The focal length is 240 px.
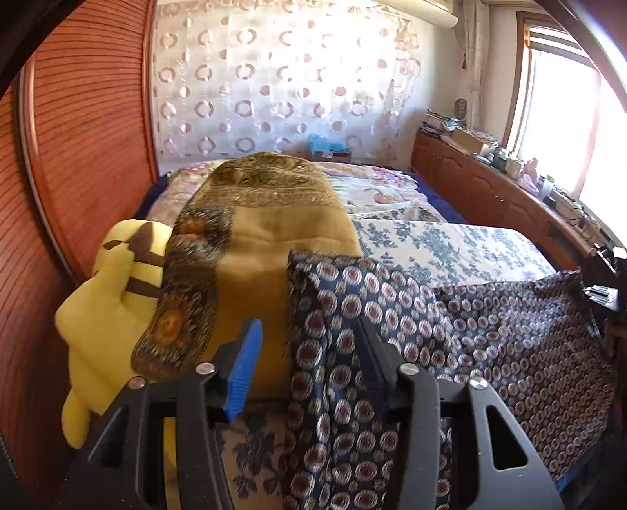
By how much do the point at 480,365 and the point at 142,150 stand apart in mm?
1174

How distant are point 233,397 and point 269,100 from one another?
194.4 cm

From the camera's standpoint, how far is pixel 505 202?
111.1 centimetres

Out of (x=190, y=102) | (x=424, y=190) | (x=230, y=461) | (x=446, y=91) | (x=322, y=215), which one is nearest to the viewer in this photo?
(x=230, y=461)

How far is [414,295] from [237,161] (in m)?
0.25

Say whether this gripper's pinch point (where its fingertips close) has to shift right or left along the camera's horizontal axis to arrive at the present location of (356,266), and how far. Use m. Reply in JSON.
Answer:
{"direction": "right", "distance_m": 0.036}

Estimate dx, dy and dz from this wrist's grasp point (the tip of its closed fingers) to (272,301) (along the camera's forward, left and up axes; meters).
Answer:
(0.039, 0.025, 0.009)

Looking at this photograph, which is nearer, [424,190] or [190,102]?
[424,190]

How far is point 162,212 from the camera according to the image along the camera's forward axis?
69.3 cm

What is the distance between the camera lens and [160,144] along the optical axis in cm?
152.1

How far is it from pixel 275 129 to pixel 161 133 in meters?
0.94

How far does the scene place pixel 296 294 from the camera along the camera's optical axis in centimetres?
15.7

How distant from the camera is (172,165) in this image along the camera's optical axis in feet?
5.44

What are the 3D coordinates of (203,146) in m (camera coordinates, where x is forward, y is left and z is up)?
(1.627, 0.823, 0.931)

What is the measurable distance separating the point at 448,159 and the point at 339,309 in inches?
77.82

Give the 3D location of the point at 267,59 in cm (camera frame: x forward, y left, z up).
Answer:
(128.2, 29.3, 149.8)

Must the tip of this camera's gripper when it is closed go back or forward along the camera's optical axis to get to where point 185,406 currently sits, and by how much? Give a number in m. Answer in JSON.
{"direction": "back", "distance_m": 0.076}

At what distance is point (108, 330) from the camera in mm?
223

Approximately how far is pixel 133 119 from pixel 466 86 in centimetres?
245.7

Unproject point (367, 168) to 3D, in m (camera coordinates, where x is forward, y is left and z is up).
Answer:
(1.294, -0.347, 0.554)

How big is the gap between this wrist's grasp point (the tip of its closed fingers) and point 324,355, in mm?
22

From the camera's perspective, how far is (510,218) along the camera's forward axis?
1.09 metres

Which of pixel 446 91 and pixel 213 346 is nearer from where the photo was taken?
pixel 213 346

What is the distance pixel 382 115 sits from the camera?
169.1 centimetres

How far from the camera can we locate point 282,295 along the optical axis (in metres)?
0.17

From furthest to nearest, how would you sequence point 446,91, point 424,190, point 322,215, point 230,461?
point 446,91
point 424,190
point 322,215
point 230,461

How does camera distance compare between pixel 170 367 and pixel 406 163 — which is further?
pixel 406 163
